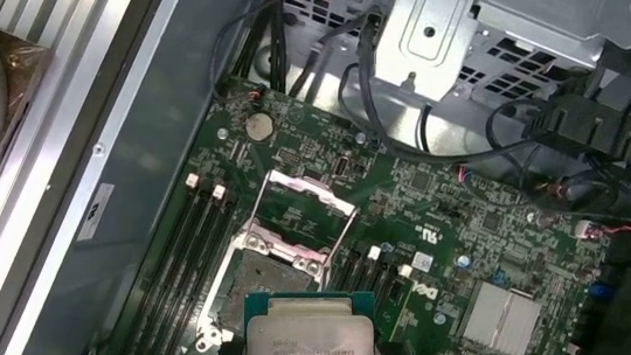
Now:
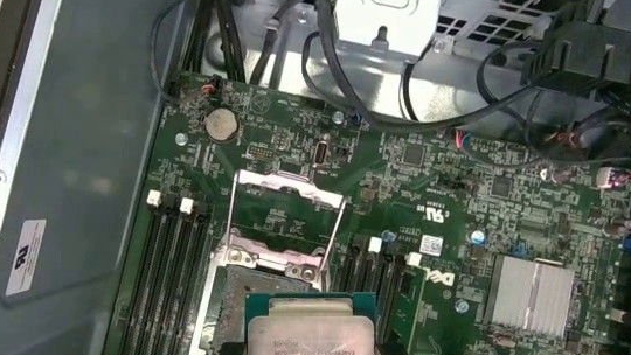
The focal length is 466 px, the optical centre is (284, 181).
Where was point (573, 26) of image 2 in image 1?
[571, 98]
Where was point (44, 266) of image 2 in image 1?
[104, 223]
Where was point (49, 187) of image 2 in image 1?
[123, 159]
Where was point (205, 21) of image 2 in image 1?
[258, 33]
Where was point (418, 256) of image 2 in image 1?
[410, 269]
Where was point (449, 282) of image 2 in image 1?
[432, 295]
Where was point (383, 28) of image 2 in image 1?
[413, 74]
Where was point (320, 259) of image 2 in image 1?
[325, 257]
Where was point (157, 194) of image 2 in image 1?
[195, 177]
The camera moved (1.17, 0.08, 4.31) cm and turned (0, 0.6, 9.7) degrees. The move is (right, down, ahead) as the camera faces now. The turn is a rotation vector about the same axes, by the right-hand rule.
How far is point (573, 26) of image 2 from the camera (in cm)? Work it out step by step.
Match in image 1: (571, 98)
Lens distortion: small
Without the rotation = (571, 98) rotated by (0, -0.6, -9.7) degrees = (546, 52)
Parallax in x = 546 - 573 = -27 px
Pixels from centre = 546 - 284 = 262 px
Depth = (focal length · move right - pixels from centre · move ahead) / parallax = (466 · 1.17 - 262 · 4.31) / (-27) = (545.22 - 1129.22) / (-27) = -584 / (-27) = 21.6 cm
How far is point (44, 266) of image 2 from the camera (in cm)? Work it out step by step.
Match in image 1: (104, 223)
Lens distortion: small
Without the rotation = (104, 223) rotated by (0, -0.6, -9.7) degrees = (108, 253)
Parallax in x = 108 - 44 = 64 px
Pixels from centre = 108 - 284 = -176 px
Depth = (focal length · move right - pixels from centre · move ahead) / parallax = (466 · 1.17 - (-176) · 4.31) / 64 = (545.22 - (-758.56)) / 64 = 1303.78 / 64 = 20.4 cm
